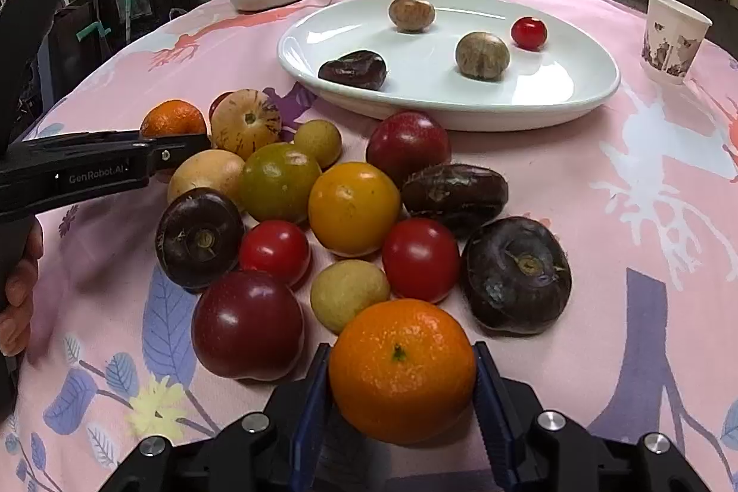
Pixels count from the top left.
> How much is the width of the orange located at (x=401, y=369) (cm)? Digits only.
4.2
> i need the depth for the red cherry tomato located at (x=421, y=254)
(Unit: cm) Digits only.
13.0
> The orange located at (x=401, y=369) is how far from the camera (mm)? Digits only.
92
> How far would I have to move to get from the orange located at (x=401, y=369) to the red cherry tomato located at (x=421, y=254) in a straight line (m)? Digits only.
0.049
